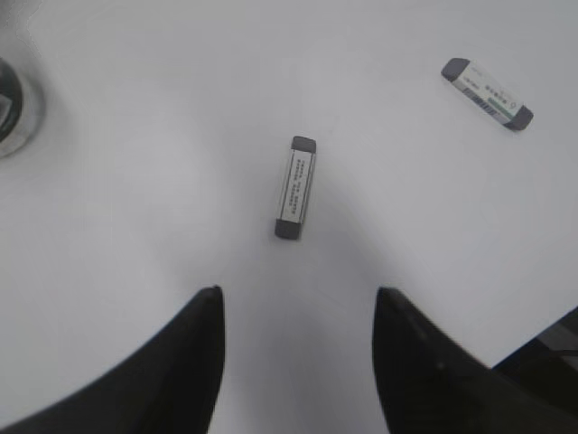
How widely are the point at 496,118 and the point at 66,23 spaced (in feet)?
0.93

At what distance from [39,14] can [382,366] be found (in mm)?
289

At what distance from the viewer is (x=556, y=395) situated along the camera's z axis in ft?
0.96

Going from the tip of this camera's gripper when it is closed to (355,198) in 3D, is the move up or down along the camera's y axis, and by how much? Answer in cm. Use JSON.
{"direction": "up", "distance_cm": 3.3}

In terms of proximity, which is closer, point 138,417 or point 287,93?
point 138,417

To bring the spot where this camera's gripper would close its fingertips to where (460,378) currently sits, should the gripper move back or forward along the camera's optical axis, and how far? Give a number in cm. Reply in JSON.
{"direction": "back", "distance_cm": 4.4}

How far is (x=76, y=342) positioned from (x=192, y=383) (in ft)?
0.68

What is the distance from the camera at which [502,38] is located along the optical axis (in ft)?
1.00

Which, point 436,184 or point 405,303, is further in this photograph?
point 436,184

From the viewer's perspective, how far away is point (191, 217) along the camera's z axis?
10.84 inches

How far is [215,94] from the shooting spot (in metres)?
0.28

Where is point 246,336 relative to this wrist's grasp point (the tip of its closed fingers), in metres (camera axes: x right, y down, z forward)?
(-0.029, 0.052, 0.152)

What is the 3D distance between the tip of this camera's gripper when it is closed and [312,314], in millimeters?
163

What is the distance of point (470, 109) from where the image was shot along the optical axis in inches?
11.79

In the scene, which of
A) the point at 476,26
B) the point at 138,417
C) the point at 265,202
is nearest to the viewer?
the point at 138,417

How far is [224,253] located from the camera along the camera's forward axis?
0.904ft

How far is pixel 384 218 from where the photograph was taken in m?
0.29

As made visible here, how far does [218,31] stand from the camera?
0.29 meters

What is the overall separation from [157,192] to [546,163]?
25.6 cm

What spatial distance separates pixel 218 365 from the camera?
0.362 ft

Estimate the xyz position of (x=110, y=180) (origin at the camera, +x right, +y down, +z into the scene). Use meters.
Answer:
(-0.109, -0.012, 0.272)

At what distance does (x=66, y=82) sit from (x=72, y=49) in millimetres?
21

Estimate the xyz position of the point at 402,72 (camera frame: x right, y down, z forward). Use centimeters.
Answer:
(7.5, -8.5, 29.7)

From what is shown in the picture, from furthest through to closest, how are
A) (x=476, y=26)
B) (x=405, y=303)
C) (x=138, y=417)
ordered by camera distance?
(x=476, y=26), (x=405, y=303), (x=138, y=417)

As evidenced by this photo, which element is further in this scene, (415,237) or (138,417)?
(415,237)

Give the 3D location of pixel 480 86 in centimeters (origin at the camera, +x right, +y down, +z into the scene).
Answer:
(12.4, -7.4, 29.1)

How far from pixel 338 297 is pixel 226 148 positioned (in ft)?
0.39
